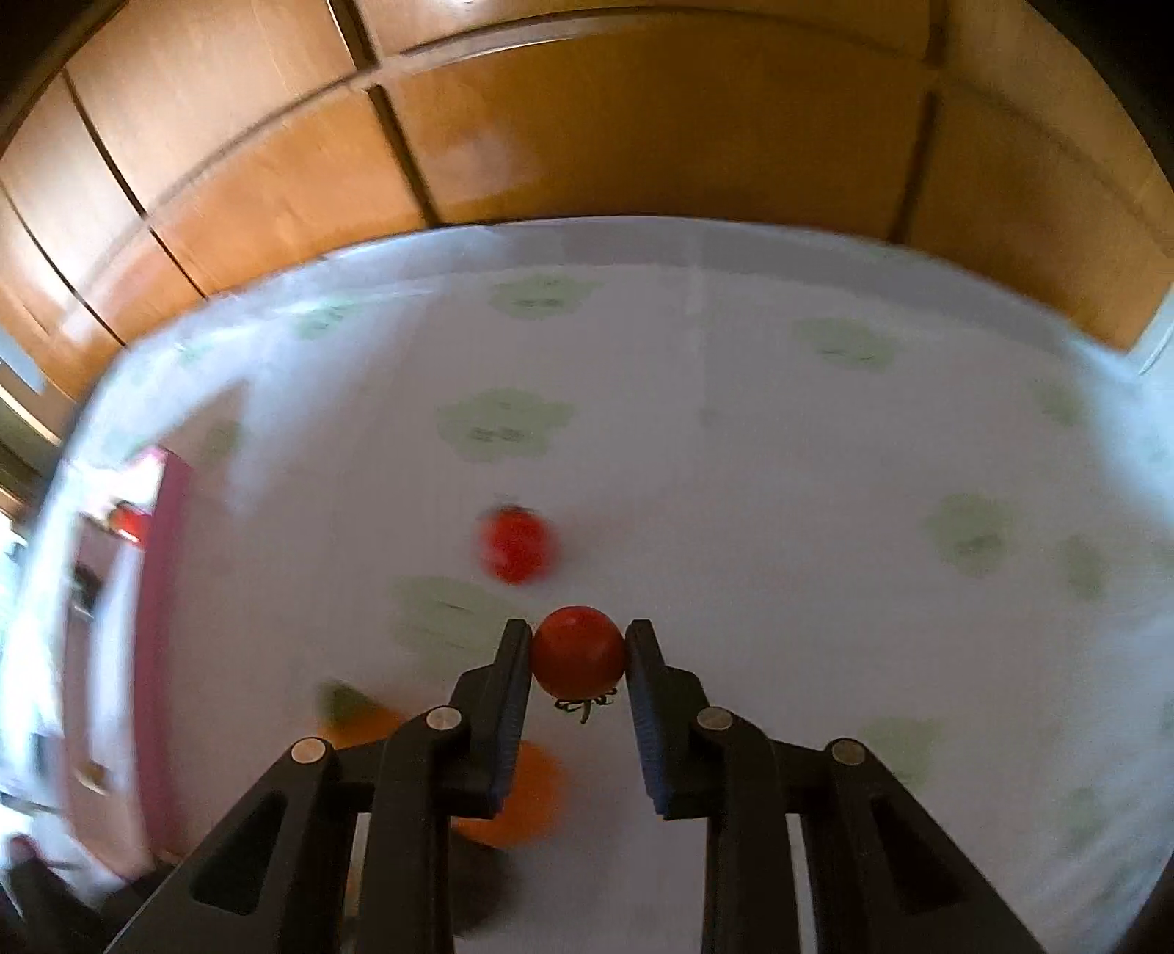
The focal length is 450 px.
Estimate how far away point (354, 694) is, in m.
0.145
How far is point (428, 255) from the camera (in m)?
0.292
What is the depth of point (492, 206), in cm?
30.4
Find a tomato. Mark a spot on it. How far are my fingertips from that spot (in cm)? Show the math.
Where the fingertips would meet: at (581, 636), depth ≈ 12.9 cm
Tomato: at (519, 544), depth ≈ 16.7 cm
Ahead = object depth − fingertip depth = 16.7 − 12.9 = 3.8 cm
Right of the fingertips ≈ -2.3 cm
Down from the fingertips ≈ -2.4 cm
Distance = √(ahead² + right² + down²) = √(3.8² + (-2.3)² + (-2.4)²) = 5.0 cm
